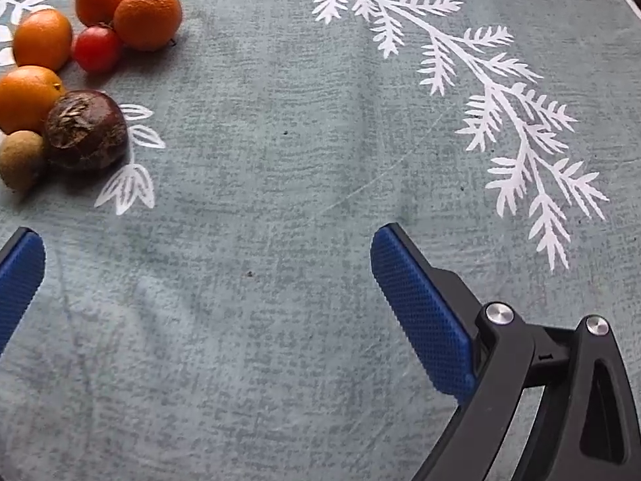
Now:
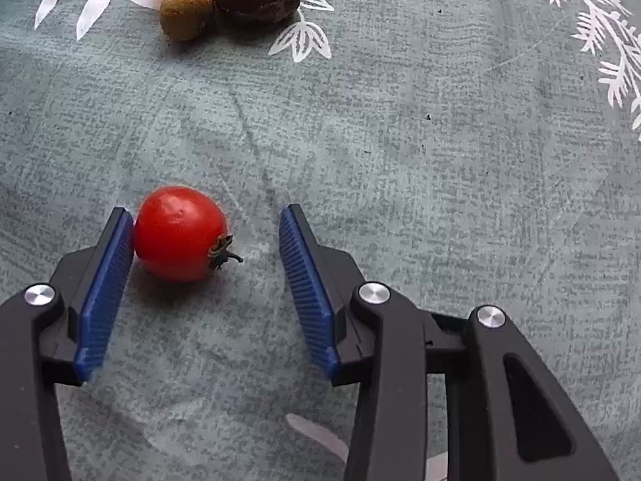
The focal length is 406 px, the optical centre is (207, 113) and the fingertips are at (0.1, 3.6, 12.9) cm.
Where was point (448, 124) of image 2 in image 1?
[272, 281]
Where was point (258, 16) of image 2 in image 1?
[83, 167]
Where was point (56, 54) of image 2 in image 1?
out of view
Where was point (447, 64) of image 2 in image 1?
[282, 205]
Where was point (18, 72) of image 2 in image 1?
out of view
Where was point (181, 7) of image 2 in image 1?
[10, 162]
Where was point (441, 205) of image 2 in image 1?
[252, 376]
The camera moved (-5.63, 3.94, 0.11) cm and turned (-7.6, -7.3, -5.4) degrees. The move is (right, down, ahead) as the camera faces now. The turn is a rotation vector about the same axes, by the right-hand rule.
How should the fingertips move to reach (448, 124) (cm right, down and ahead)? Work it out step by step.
Match in image 1: (272, 281)
Lens distortion: too large to triangulate
Depth ≈ 13.4 cm
Right of the camera ≈ 9.1 cm
Down from the camera ≈ 0.4 cm
From the fingertips = (right, down, depth) - fingertips = (9.1, 0.4, 13.4) - (0.1, 3.6, 12.9) = (9.0, -3.2, 0.5) cm
If I closed now, would that point be between the fingertips? no
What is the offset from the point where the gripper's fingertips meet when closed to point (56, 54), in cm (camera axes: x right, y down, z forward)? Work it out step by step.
Match in image 1: out of view, so can't triangulate
Depth ≈ 20.9 cm
Right of the camera ≈ -8.2 cm
Down from the camera ≈ -3.2 cm
From the fingertips = (right, down, depth) - fingertips = (-8.2, -3.2, 20.9) - (0.1, 3.6, 12.9) = (-8.3, -6.8, 8.0) cm
If I closed now, would that point be between the fingertips? no
